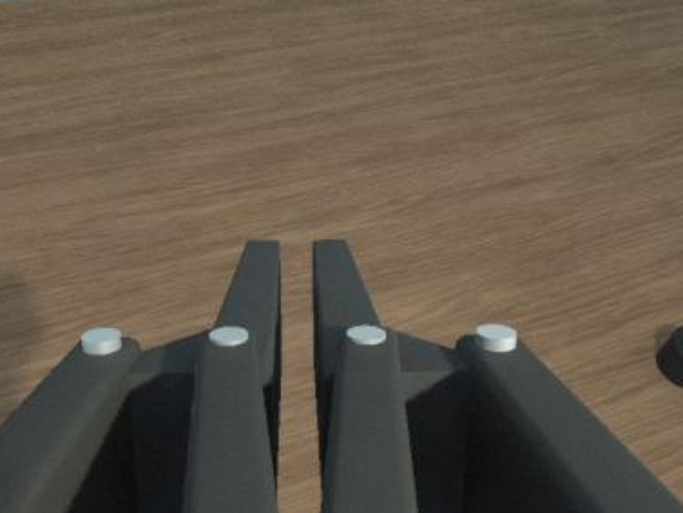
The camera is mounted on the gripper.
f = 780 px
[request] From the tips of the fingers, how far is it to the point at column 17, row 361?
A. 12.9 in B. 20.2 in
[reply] A
